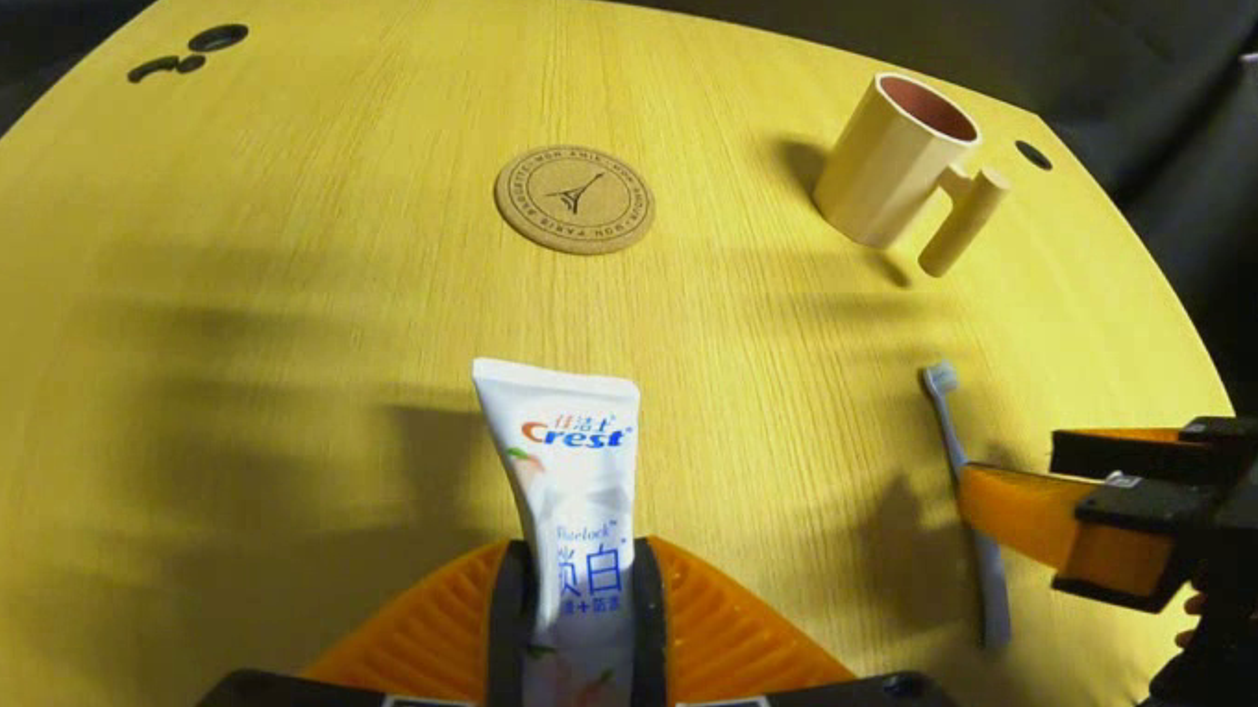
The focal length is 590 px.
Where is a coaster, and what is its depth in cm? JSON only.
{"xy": [574, 200], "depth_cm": 33.3}
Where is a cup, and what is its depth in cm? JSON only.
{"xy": [898, 160], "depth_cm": 30.1}
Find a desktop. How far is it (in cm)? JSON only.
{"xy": [143, 389], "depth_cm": 21.0}
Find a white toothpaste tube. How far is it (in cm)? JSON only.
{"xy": [570, 519], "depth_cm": 12.2}
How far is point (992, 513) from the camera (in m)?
0.197
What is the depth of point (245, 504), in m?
0.194
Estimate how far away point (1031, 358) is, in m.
0.332
